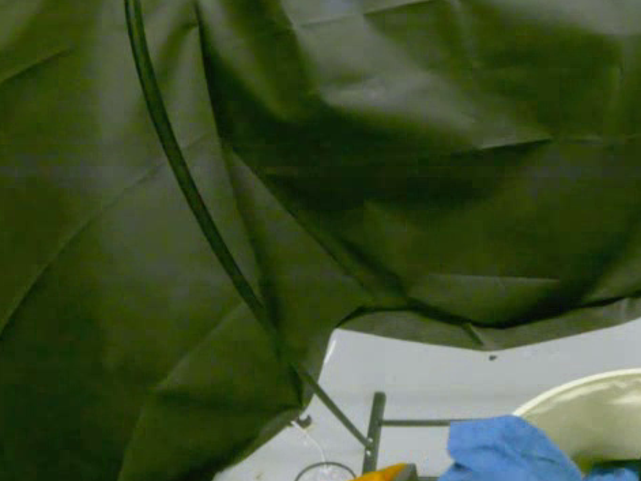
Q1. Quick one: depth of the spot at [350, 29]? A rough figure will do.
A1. Approx. 78 centimetres.

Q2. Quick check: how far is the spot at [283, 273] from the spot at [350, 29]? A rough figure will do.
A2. Approx. 68 centimetres.

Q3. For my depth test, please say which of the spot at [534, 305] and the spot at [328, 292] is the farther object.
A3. The spot at [328, 292].

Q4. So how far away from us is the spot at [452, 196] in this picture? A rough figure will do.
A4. Approx. 90 centimetres.

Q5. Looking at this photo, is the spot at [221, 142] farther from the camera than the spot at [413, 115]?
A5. Yes.

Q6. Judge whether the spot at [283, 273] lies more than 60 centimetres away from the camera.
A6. Yes.

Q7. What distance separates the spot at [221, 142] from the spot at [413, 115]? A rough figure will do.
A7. Approx. 47 centimetres.

